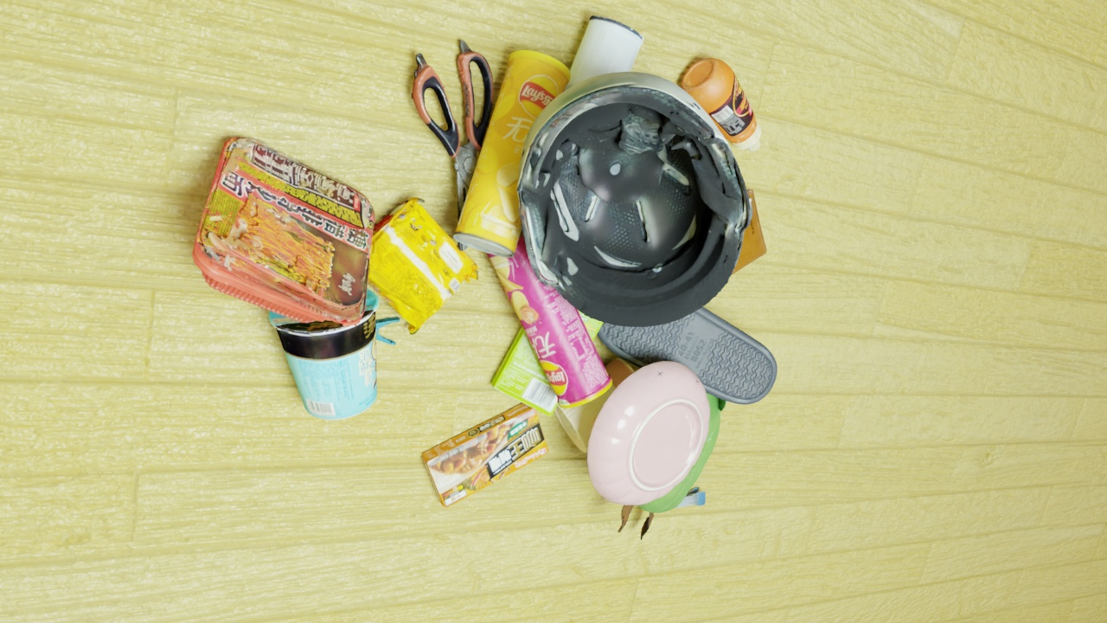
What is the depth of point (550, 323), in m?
0.90
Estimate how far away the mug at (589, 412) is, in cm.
101.9
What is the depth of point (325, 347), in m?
0.79
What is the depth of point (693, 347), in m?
1.01
